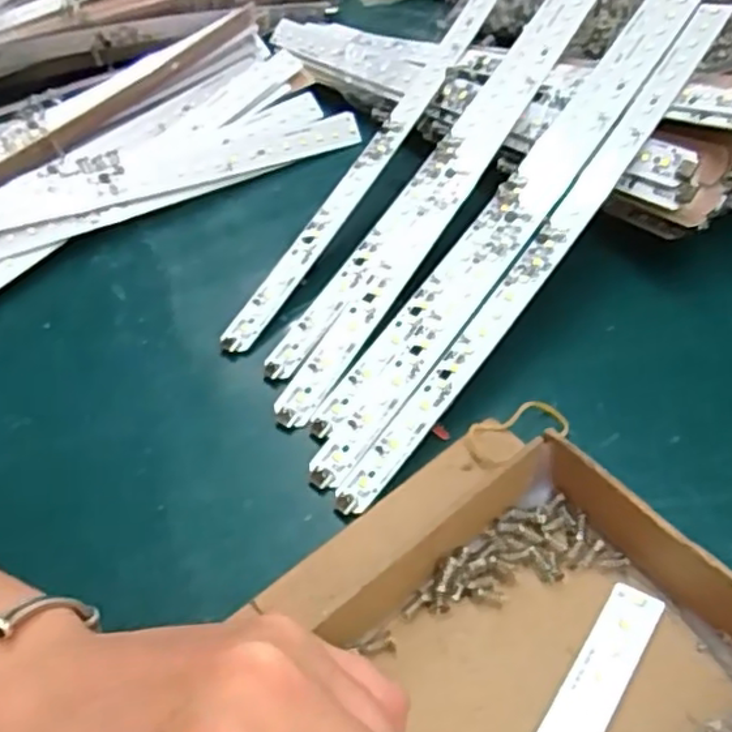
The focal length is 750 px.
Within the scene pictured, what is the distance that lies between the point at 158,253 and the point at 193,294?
0.038 meters

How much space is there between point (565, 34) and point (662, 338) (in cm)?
17.0

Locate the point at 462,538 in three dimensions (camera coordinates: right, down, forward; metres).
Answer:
(0.034, 0.061, 0.261)

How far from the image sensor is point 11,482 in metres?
0.322

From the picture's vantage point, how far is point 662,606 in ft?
0.809

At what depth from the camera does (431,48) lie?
0.422 metres

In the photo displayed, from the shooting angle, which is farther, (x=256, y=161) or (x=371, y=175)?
(x=256, y=161)

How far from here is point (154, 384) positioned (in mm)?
348

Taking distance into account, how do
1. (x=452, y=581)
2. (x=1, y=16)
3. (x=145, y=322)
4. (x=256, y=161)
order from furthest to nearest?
(x=1, y=16) → (x=256, y=161) → (x=145, y=322) → (x=452, y=581)

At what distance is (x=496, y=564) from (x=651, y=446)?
8.5 cm

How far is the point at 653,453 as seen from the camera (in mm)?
293

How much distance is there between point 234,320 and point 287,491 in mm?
95

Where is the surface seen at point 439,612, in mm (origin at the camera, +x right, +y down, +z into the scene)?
(26, 86, 258)

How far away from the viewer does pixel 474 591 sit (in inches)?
10.14

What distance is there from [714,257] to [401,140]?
16.6 cm

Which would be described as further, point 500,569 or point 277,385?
point 277,385

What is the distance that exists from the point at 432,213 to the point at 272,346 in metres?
0.097

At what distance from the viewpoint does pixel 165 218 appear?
413 millimetres

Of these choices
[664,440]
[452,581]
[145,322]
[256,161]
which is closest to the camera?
[452,581]

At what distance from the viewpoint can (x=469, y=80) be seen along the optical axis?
39.7 centimetres

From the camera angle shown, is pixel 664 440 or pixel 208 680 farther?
pixel 664 440

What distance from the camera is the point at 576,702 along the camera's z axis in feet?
0.760

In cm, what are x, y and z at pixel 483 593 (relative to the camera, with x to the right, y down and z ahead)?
(4.1, 7.9, 25.7)
